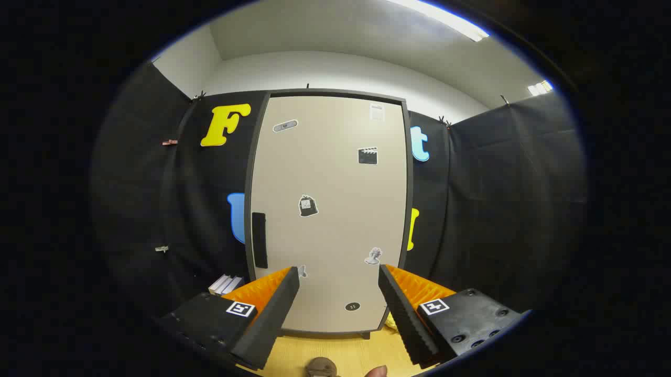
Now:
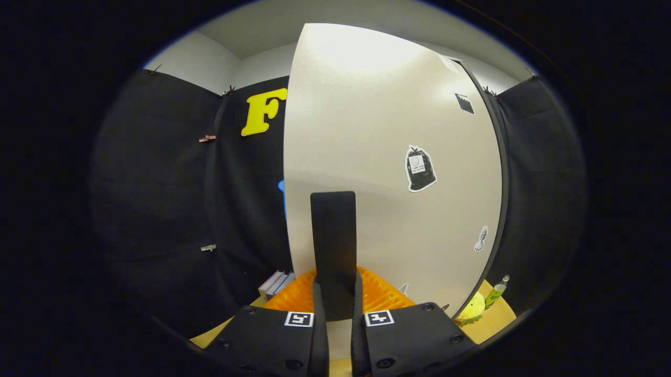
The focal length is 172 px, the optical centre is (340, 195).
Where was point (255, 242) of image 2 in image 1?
[202, 246]
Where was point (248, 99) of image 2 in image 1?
[214, 109]
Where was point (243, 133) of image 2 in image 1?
[202, 143]
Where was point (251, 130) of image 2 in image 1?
[210, 141]
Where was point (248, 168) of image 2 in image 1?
[202, 177]
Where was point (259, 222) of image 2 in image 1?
[206, 228]
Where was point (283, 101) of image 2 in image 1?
[244, 119]
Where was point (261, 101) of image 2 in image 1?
[224, 114]
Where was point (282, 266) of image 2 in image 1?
[228, 271]
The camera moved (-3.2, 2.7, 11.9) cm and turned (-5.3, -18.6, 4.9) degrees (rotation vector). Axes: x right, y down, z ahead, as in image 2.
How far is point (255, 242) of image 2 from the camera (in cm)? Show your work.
Same point in image 1: (202, 246)
Lens distortion: too large to triangulate
Depth by eye ≈ 72.9 cm
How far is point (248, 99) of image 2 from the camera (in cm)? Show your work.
Same point in image 1: (214, 109)
Lens distortion: too large to triangulate
Depth by eye ≈ 75.5 cm
